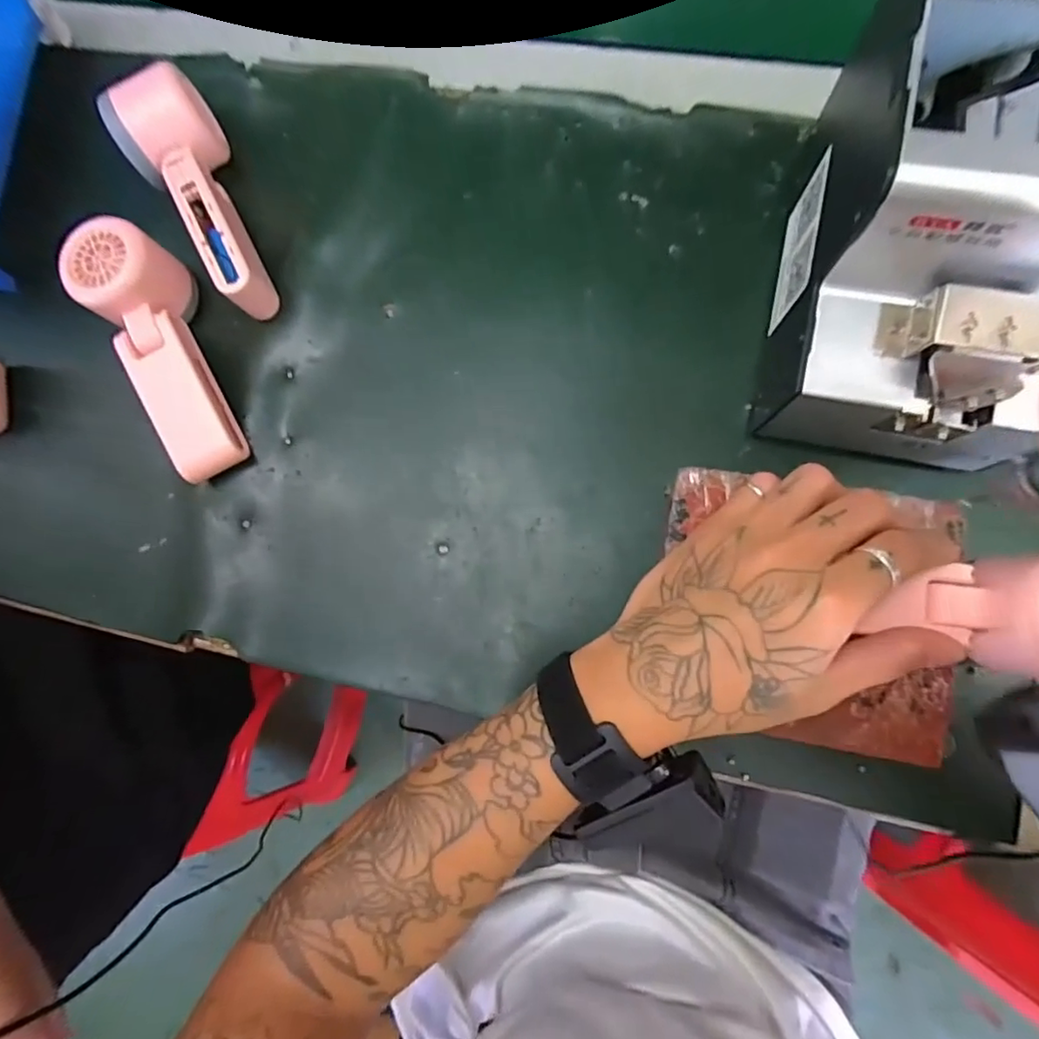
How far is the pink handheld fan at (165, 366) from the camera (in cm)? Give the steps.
Edge pixels: (89, 219), (239, 464)
Physical size ≈ 18.0 cm
Size in the image = √((239 − 89)² + (464 − 219)²) = 287 px
Focal length ≈ 580 px
Depth = focal length × physical size / size in the image = 580 × 18.0 / 287 = 36.4 cm
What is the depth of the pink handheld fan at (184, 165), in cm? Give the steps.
Edge pixels: (127, 77), (280, 308)
Physical size ≈ 17.7 cm
Size in the image = √((280 − 127)² + (308 − 77)²) = 277 px
Depth = focal length × physical size / size in the image = 580 × 17.7 / 277 = 37.1 cm
